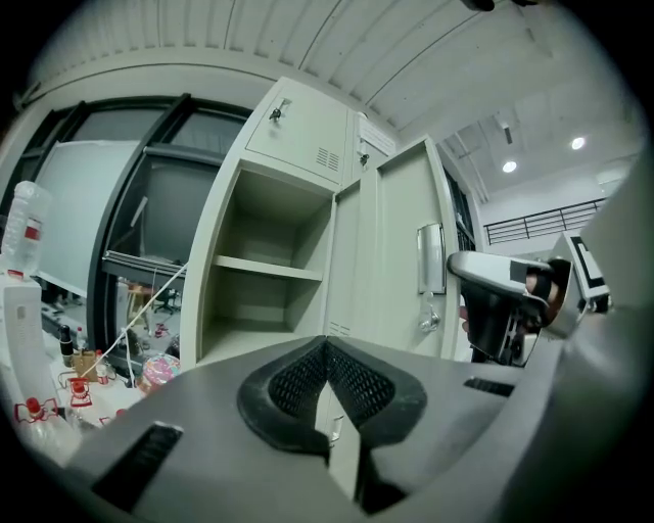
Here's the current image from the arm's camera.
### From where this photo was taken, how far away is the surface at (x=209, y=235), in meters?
about 0.24 meters

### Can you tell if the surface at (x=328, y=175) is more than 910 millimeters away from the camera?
no

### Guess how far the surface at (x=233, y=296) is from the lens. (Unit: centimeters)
about 58 centimeters

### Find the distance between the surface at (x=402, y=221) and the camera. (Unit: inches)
about 9 inches

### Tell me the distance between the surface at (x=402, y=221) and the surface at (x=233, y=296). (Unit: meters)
about 0.66 meters

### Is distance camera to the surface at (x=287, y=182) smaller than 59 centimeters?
yes

